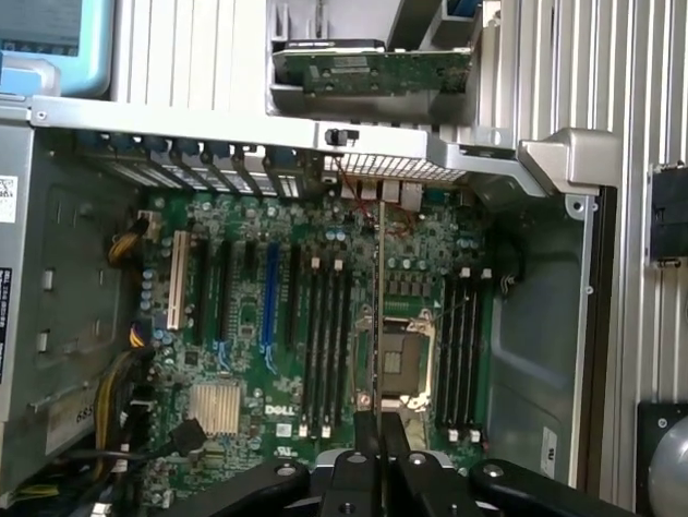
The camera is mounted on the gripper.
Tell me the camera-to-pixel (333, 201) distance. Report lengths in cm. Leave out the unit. 39.9
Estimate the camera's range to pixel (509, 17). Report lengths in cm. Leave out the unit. 43.8
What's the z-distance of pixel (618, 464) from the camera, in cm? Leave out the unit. 43.0
